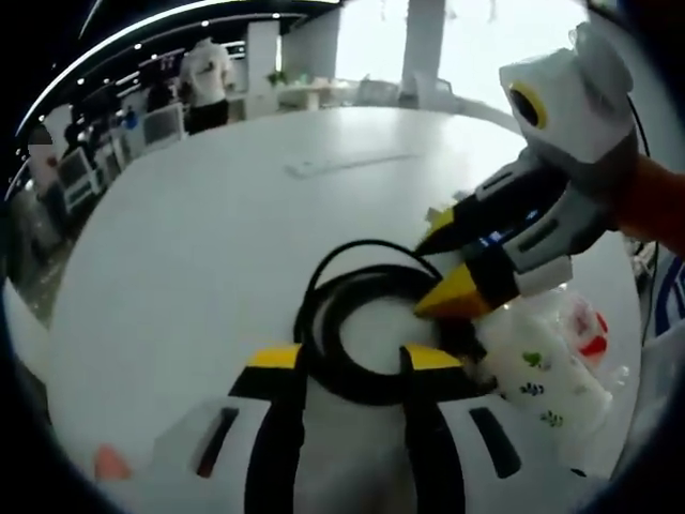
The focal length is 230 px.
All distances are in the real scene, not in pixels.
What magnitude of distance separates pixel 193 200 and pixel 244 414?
0.983ft

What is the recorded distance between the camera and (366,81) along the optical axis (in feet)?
6.748

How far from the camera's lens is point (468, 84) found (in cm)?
176.7

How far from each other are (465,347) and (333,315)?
8.7cm

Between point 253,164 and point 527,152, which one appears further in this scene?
point 253,164

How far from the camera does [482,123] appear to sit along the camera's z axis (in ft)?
4.004

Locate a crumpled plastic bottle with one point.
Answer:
[541, 359]

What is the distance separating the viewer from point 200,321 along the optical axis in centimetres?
13.4

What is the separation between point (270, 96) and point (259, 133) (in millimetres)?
2510

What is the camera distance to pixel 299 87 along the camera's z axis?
2.548m

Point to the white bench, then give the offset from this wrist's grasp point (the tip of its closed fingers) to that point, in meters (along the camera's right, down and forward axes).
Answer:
(193,236), offset (-0.168, -0.067, 0.076)

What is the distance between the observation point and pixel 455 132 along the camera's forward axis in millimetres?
693

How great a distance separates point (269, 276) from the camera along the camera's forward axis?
171mm

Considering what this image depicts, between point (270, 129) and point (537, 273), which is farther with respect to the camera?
point (270, 129)

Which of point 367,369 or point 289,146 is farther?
point 289,146

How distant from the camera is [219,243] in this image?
0.641 ft

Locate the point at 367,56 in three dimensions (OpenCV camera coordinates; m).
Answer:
(0.257, -3.181, 2.680)

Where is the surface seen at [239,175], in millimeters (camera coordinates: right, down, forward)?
(-174, -118, 307)

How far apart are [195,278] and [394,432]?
0.188m

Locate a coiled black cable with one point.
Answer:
(359, 321)
